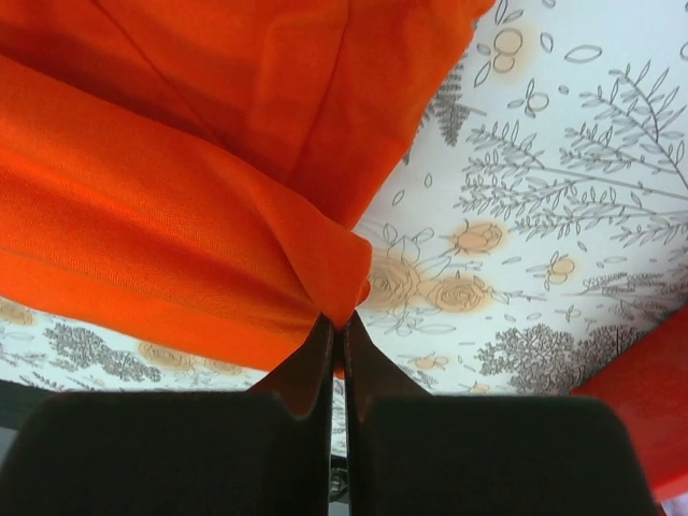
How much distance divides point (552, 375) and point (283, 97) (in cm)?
22.8

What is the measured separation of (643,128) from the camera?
14.9 centimetres

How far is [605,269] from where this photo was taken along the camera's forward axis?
19.6 centimetres

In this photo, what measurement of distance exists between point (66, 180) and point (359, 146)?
0.10 meters

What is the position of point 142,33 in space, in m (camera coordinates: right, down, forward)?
(-0.068, -0.077, 0.141)

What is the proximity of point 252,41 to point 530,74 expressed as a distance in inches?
3.68

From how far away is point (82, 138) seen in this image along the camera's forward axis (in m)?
0.13

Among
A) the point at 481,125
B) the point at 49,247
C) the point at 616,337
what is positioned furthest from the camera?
the point at 616,337

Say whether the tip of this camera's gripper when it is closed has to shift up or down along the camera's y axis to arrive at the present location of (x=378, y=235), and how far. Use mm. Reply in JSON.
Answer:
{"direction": "up", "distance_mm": 32}

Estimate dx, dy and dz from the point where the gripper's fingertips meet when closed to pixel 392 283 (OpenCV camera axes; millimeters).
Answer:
(27, -8, 70)

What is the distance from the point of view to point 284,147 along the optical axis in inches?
6.35

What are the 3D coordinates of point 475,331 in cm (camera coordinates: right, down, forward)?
(7.5, 3.9, 24.0)

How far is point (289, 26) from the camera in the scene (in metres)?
0.13

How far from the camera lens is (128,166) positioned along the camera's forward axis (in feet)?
0.42

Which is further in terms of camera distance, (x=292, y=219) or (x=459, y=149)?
(x=459, y=149)

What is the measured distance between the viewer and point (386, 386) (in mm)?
81

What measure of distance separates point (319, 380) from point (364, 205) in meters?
0.10

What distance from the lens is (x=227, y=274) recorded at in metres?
0.14

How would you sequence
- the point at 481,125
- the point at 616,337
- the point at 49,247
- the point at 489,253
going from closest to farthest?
the point at 49,247, the point at 481,125, the point at 489,253, the point at 616,337

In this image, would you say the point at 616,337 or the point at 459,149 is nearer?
the point at 459,149

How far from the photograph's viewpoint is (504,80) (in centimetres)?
14.3

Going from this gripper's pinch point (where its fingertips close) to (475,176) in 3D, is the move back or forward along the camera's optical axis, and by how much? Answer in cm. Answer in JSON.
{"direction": "forward", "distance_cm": 2.1}

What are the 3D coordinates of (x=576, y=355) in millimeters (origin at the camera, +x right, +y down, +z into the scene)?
(135, 54, 244)

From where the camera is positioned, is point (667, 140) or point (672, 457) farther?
point (672, 457)

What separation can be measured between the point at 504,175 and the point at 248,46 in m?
0.11

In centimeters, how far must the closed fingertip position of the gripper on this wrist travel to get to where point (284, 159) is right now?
6.5

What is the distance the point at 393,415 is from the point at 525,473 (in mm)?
10
